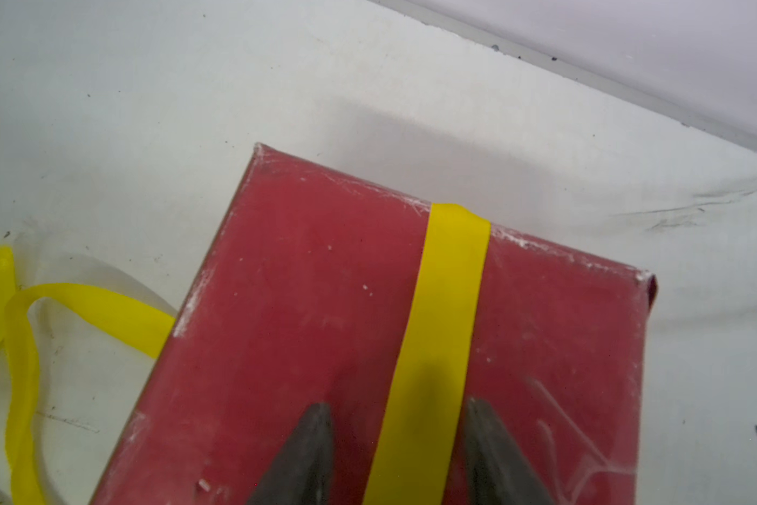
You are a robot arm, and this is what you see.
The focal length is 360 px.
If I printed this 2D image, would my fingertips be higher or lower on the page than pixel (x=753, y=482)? higher
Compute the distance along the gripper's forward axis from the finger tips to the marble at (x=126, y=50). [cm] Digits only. 18.1
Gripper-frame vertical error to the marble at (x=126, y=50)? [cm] up 7.2
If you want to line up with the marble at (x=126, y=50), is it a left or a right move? left
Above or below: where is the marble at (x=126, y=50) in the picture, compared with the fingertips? above
